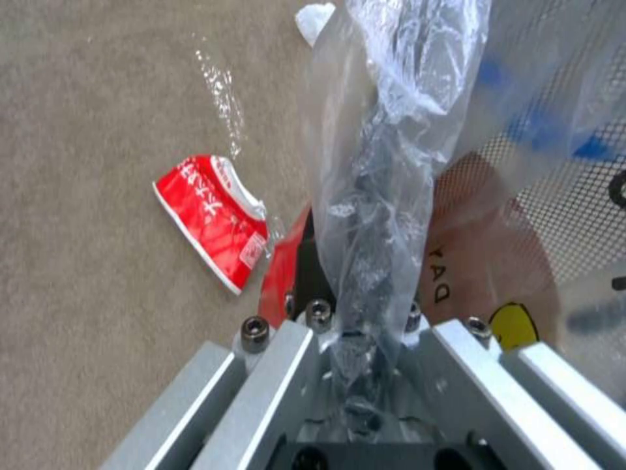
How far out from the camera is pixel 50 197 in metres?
0.42

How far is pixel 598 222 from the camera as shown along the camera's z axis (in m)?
0.18

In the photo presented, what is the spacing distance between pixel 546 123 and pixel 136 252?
0.46m

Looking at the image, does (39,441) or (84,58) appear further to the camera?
(84,58)

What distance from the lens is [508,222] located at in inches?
8.32

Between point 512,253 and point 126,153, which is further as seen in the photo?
point 126,153

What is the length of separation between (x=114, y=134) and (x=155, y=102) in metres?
0.07

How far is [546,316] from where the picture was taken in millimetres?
200

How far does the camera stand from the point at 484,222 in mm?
222

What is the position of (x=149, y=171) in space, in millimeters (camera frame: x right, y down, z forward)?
(-240, -70, 469)

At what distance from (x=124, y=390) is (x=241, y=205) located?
0.23 metres

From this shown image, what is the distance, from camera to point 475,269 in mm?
232

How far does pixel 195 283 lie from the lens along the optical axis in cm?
45.0

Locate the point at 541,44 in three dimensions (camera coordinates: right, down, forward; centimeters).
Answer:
(11.5, -7.1, 15.8)

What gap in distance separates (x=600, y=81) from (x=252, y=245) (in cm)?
37.8

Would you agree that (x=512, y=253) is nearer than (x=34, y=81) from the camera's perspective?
Yes

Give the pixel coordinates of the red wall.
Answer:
(280,267)

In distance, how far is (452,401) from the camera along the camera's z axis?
8.0cm

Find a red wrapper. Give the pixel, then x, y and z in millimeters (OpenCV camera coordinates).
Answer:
(212,218), at (-141, -17, 449)
